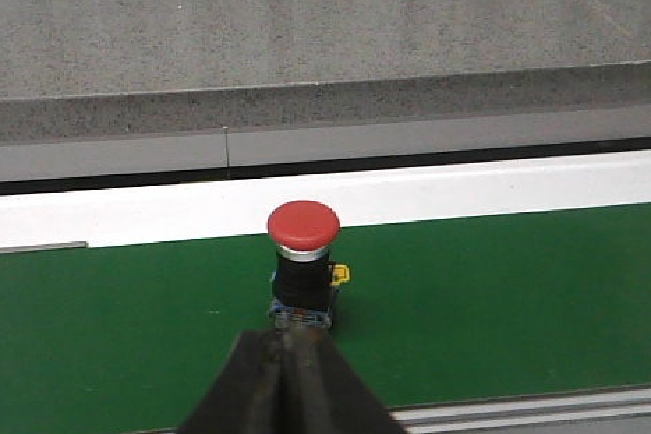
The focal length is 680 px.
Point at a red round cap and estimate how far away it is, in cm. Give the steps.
Pixel: (301, 223)
Endpoints: (268, 226), (339, 226)
Size in pixels = 339 - 268 = 71 px
Actual size ≈ 3.7 cm
Distance = focal length · actual size / size in pixels = 680 · 3.7 / 71 = 35.4 cm
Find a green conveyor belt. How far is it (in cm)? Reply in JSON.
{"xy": [75, 342], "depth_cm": 39.2}
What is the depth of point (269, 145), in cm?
62.6
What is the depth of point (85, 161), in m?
0.618
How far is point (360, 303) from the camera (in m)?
0.411
